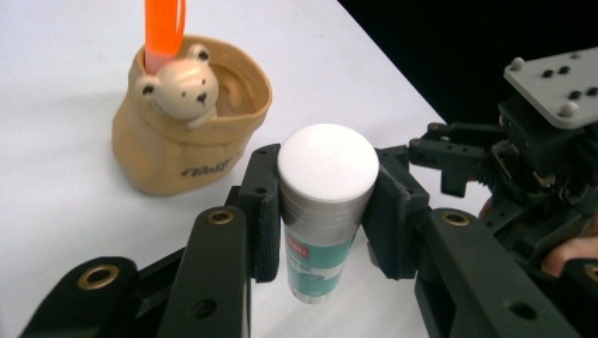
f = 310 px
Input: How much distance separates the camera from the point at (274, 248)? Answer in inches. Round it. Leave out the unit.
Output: 3
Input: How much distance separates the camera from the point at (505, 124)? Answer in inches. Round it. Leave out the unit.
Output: 7
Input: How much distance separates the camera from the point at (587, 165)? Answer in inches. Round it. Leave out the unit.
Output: 6
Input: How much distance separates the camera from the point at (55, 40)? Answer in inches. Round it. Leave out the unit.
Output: 9
